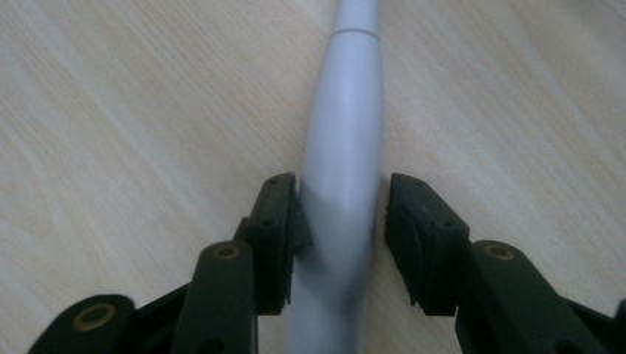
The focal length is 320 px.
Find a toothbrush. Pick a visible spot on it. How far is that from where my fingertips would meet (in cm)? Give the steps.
Where the fingertips would meet: at (337, 201), depth ≈ 11.2 cm
Toothbrush: at (344, 137), depth ≈ 8.5 cm
Forward = object depth - fingertip depth = 8.5 - 11.2 = -2.7 cm
Right of the fingertips ≈ 0.0 cm
Down from the fingertips ≈ -1.9 cm
Straight-line distance = sqrt(forward^2 + right^2 + down^2) = sqrt((-2.7)^2 + 0.0^2 + (-1.9)^2) = 3.3 cm
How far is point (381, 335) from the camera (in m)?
0.114
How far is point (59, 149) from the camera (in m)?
0.122
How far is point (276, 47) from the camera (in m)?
0.116
